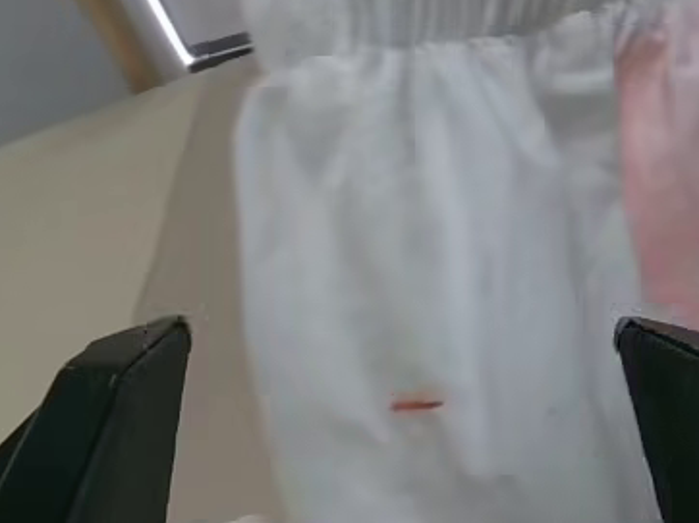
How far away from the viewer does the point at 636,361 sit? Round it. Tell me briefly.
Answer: It's about 10cm away.
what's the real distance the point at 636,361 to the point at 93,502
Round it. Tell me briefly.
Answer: About 7cm, straight-line.
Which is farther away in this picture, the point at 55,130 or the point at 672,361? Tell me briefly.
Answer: The point at 55,130 is the more distant one.
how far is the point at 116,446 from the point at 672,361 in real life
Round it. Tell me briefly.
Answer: ~6cm
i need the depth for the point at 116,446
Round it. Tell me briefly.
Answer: I'd say 7cm.
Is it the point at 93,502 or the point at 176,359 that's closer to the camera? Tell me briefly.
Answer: Looks like the point at 93,502.
